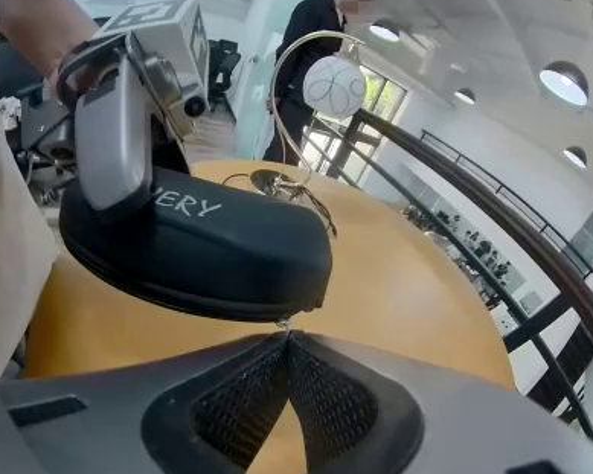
The camera sees point [334, 361] at a depth of 7cm.
From the look of it, point [479, 110] is 398cm from the camera.
Point [180, 198] is at a depth of 11cm.
